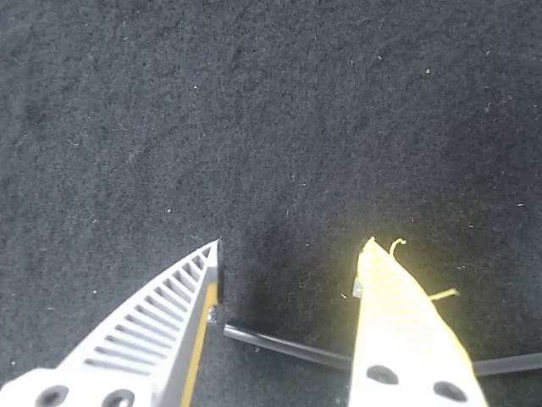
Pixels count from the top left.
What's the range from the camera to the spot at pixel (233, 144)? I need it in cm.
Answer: 15.2 cm
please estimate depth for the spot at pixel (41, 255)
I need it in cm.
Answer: 14.9 cm
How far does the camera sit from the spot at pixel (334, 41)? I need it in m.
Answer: 0.158 m
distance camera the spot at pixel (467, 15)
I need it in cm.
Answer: 15.6 cm
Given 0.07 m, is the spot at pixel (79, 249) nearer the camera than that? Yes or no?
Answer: no
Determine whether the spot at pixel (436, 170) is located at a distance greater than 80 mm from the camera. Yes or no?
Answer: yes
